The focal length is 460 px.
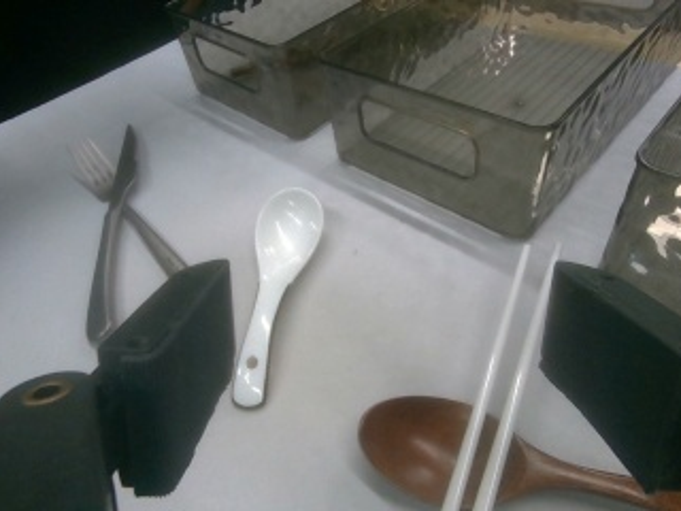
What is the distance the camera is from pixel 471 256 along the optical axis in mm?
263

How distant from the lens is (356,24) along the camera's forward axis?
346 millimetres

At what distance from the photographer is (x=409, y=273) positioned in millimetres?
262

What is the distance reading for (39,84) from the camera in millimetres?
523

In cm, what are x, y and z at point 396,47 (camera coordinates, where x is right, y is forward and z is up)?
(4.1, 33.7, 15.2)

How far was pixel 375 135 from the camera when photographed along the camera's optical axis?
0.953ft

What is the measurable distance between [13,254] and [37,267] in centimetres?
2.8

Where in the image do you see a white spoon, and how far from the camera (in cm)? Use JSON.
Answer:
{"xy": [273, 277], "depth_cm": 25.8}

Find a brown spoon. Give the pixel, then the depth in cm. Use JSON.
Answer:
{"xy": [428, 452], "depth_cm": 18.1}

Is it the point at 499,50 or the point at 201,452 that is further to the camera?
the point at 499,50

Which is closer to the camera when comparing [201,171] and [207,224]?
[207,224]

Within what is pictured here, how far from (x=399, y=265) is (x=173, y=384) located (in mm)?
206

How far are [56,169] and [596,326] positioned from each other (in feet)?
1.39

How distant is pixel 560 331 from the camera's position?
9.3 centimetres

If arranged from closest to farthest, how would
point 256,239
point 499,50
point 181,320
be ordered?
point 181,320, point 256,239, point 499,50

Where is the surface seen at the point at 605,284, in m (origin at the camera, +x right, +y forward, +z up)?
(0.050, 0.086, -0.005)

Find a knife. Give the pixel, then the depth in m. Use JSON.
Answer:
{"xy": [113, 239], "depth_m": 0.314}

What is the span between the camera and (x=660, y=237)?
0.20 meters

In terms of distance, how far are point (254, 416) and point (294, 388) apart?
0.02 meters

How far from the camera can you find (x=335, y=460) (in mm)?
199

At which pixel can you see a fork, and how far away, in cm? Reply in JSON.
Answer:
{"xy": [92, 165], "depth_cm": 36.2}
